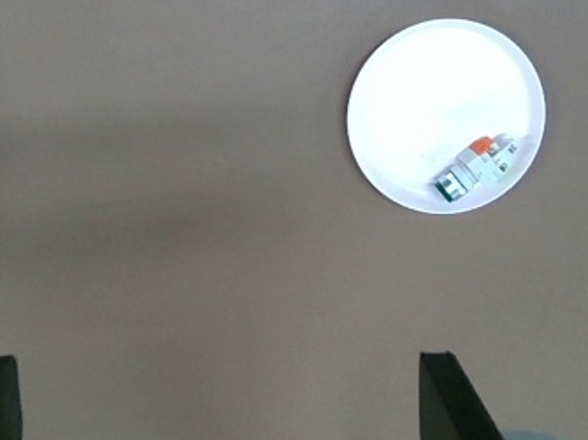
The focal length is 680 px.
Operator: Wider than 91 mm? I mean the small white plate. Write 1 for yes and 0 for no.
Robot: 1
